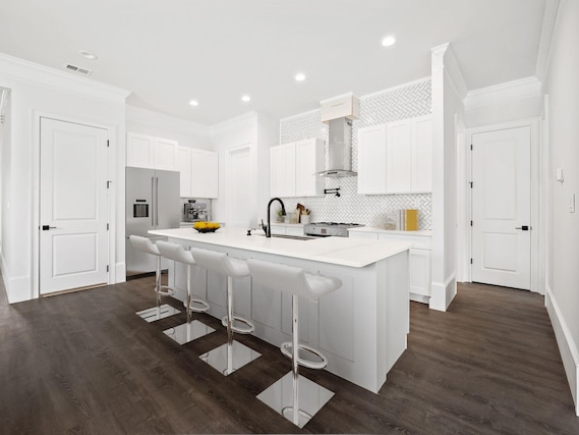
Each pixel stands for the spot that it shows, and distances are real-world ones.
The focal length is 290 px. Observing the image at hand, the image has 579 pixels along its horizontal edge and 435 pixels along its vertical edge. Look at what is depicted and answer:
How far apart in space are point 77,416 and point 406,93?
15.8 ft

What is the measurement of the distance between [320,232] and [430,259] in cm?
158

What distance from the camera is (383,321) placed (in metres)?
1.88

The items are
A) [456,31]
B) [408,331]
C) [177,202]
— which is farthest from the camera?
[177,202]

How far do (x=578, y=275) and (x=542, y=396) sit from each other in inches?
30.3

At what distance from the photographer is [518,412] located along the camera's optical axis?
1.68 metres

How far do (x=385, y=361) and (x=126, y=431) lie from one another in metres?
1.56

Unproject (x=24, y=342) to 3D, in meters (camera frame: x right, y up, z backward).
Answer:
(-2.28, -1.08, -2.41)

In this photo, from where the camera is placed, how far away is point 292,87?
4.26 meters

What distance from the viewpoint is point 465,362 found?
2218mm

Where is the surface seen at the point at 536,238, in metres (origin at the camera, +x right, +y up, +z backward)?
(3.35, -0.29, -4.05)

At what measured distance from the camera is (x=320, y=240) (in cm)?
247

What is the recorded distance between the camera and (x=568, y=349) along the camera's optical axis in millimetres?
1979

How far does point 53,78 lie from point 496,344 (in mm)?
5730

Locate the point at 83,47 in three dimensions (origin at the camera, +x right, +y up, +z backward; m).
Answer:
(-2.28, 1.88, -3.12)

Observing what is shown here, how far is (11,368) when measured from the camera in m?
2.03

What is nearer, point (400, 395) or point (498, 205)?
point (400, 395)

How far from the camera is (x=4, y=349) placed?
2280 mm

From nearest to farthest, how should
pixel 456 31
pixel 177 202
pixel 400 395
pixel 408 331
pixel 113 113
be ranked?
pixel 400 395 < pixel 408 331 < pixel 456 31 < pixel 113 113 < pixel 177 202

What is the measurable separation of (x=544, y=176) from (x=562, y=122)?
74.0 inches

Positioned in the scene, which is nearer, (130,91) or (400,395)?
(400,395)

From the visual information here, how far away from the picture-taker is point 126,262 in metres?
4.45
